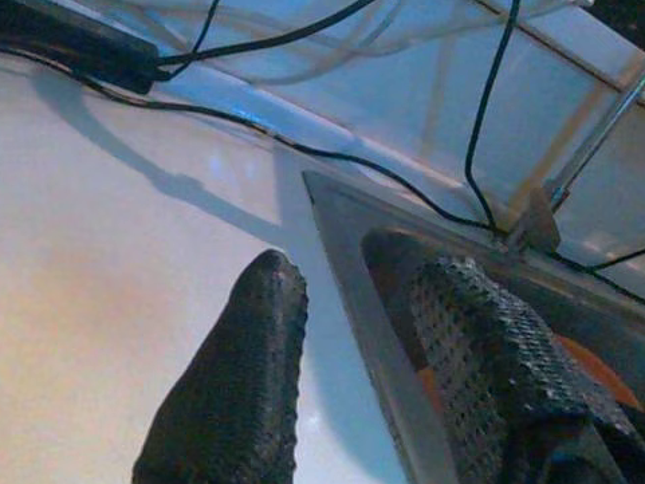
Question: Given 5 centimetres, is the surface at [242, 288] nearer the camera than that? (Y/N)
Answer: N.

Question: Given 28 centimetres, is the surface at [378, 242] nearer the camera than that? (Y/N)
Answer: N.

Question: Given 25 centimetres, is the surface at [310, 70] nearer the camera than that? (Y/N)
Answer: N.

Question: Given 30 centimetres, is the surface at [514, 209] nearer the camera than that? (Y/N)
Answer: N.

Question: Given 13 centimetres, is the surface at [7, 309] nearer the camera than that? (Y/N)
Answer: N.

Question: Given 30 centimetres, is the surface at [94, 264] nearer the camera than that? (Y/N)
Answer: Y.

